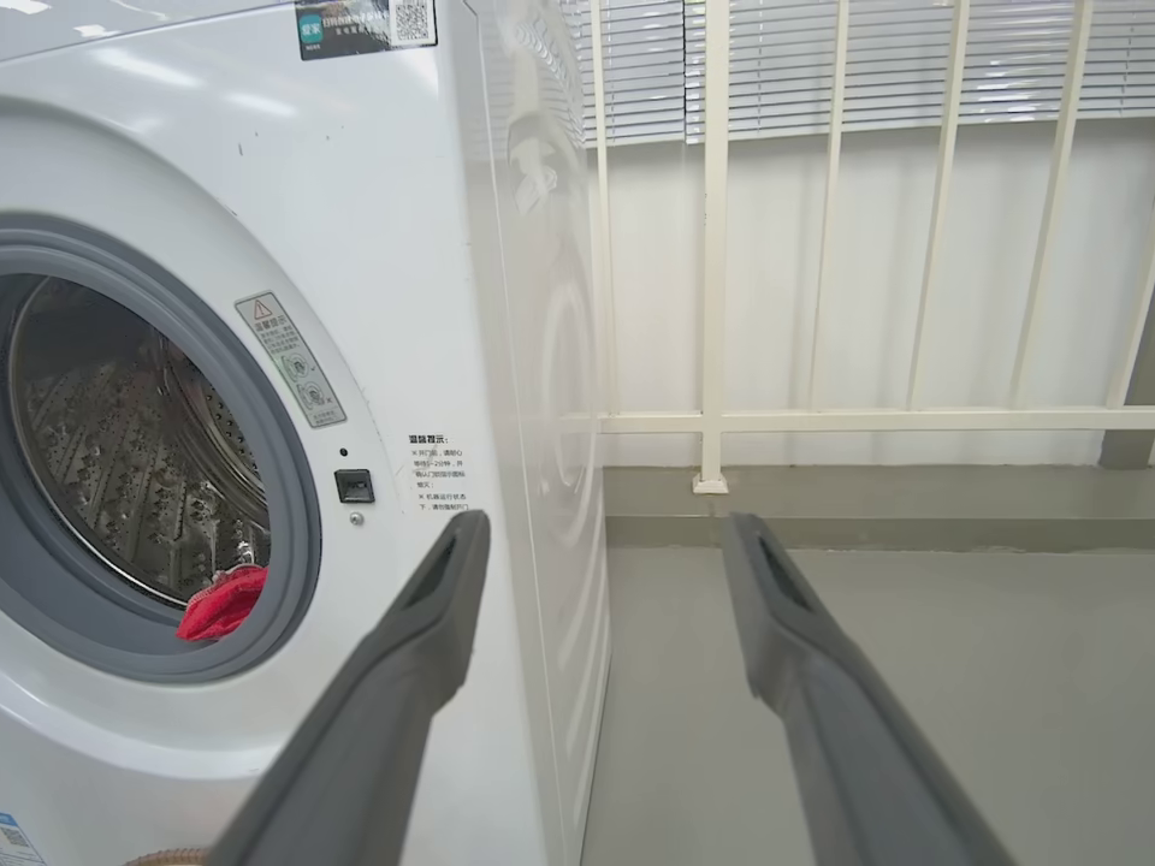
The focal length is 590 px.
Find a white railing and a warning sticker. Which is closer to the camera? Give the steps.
White railing: at (1077, 416), depth ≈ 118.1 cm
Warning sticker: at (270, 322), depth ≈ 34.2 cm
Comparison: 34.2 < 118.1
Answer: warning sticker
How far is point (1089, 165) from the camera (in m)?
1.11
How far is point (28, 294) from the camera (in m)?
0.44
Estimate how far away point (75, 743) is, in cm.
48.9
